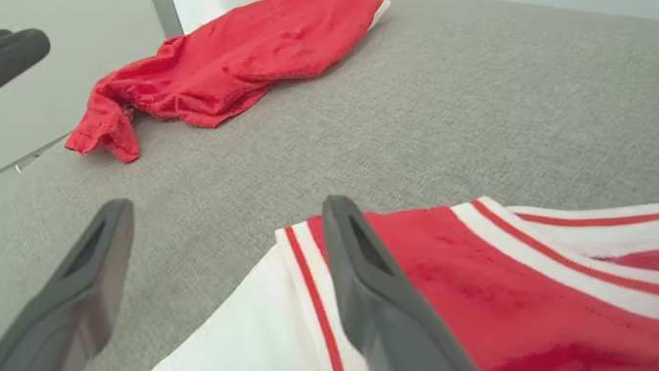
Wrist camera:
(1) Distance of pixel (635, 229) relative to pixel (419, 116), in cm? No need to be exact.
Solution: Somewhere around 13 cm.
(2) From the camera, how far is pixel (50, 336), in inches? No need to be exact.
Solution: It's about 3 in away.
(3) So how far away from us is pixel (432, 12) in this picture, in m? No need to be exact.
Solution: Looks like 0.43 m.
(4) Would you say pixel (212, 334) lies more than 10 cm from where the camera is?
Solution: Yes
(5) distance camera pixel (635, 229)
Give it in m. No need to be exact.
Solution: 0.20 m.
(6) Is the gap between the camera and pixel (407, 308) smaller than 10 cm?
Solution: Yes
